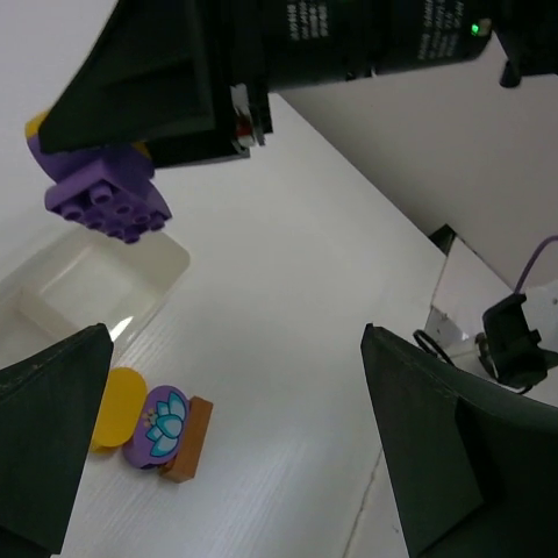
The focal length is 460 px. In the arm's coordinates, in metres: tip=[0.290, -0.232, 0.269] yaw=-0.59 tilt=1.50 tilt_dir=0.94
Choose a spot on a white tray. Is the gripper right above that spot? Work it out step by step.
White tray: at (91, 279)
Where the gripper would land: (85, 486)
Gap right in the image ≈ -0.030 m
Gap up in the image ≈ 0.174 m
Image right, in the arm's axes = (cos(yaw), sin(yaw)) = (cos(-0.59), sin(-0.59)) = (0.831, -0.556)
Image up, in the arm's axes = (-sin(yaw), cos(yaw)) = (0.556, 0.831)
Move = gap right * image right + gap up * image up = -0.030 * (0.831, -0.556) + 0.174 * (0.556, 0.831) = (0.072, 0.161) m
Target = tip + move = (0.290, -0.232) + (0.072, 0.161) = (0.362, -0.071) m
Distance to move = sqrt(0.072^2 + 0.161^2) = 0.176 m
Lined up (within 0.02 m)? 0.176 >= 0.02, so no
